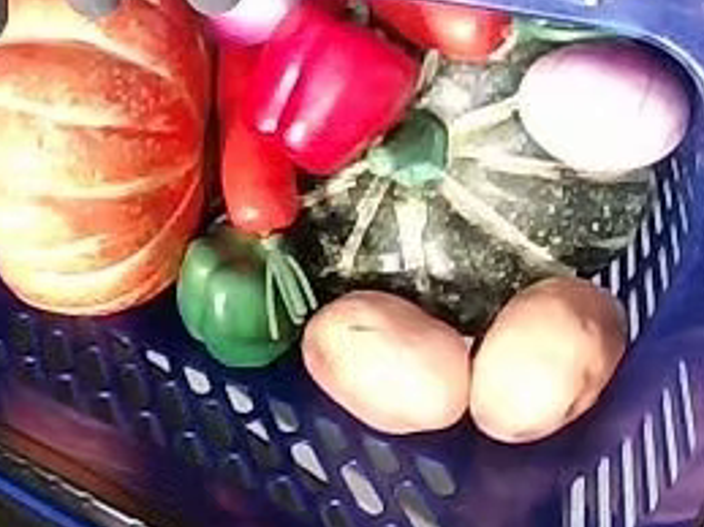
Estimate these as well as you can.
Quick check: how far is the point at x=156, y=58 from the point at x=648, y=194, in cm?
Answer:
27.6 cm
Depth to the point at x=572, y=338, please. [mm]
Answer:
497 mm
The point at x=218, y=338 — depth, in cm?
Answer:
54.7 cm
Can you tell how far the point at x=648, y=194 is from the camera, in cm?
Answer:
51.4 cm
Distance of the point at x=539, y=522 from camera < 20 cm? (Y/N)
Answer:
N
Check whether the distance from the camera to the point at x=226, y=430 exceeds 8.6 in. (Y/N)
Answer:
Y
